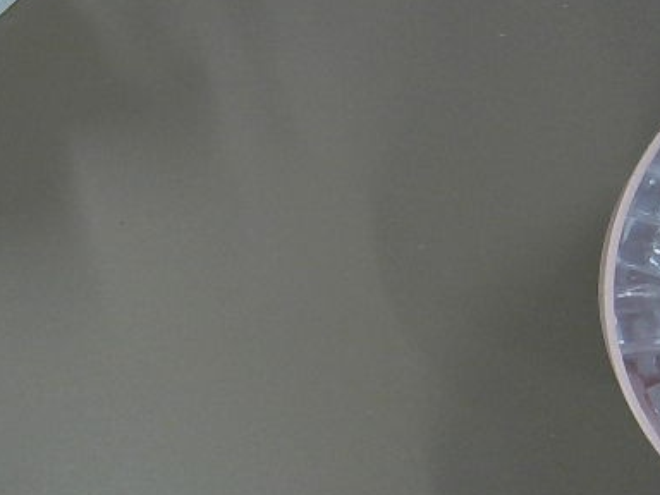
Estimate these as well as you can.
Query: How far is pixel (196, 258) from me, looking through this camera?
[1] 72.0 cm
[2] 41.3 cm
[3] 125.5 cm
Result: 2
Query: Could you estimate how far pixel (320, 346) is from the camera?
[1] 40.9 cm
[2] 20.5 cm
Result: 1
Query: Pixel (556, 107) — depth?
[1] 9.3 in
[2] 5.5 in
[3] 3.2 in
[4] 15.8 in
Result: 4
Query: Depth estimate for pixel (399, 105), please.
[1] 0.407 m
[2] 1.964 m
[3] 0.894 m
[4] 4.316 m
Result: 1
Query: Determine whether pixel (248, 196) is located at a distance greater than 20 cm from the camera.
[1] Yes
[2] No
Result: 1
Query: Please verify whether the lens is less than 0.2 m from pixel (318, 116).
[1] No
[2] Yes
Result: 1
